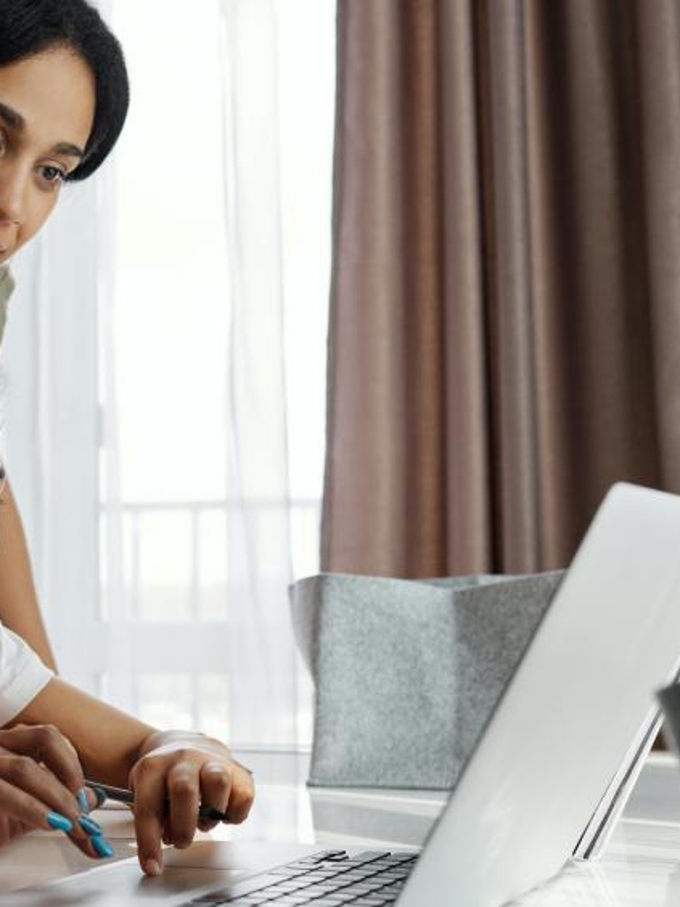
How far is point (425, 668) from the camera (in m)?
1.160
